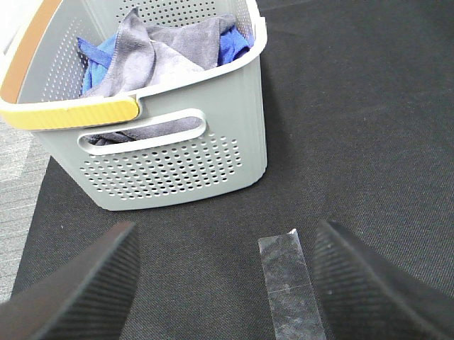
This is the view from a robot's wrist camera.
With the gripper held fixed, is a leftward move what the grey perforated plastic basket located at (185, 171) needs to line up with it?
Answer:
No
To get the grey perforated plastic basket located at (185, 171) to the bright blue cloth located at (234, 42), which way does it have to go in the frame: down or up?
Answer:
Up
how far and which way, in camera directions (left/right, up/down, forward/back), is the bright blue cloth located at (234, 42) from the large grey-lavender microfibre towel located at (167, 57)?
Answer:
Right 9.5 cm, up 2.9 cm and forward 2.7 cm
